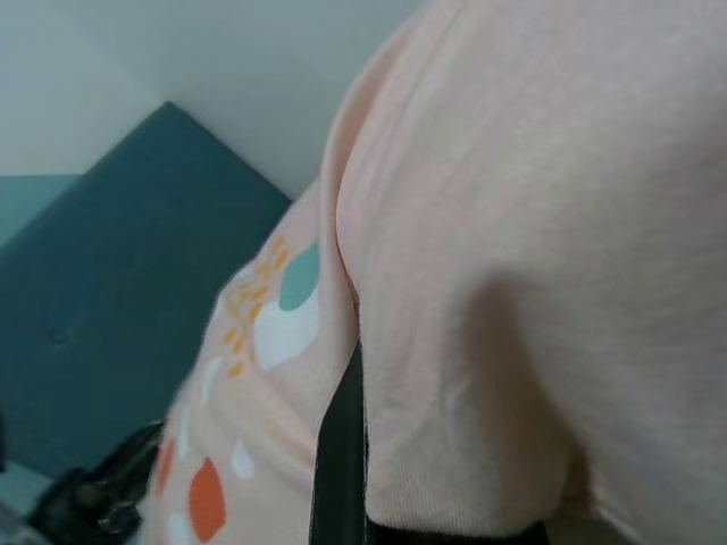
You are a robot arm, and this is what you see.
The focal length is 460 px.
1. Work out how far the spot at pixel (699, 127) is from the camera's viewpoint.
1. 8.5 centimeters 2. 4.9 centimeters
2.
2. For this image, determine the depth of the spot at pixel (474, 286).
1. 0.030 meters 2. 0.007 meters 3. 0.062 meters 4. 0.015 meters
3.
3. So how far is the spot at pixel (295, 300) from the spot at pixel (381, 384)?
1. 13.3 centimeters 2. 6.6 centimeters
2.
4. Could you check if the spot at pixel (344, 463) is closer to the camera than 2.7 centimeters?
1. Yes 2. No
2.
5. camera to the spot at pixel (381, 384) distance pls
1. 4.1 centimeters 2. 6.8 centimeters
2.
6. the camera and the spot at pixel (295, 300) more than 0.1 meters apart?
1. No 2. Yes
2.
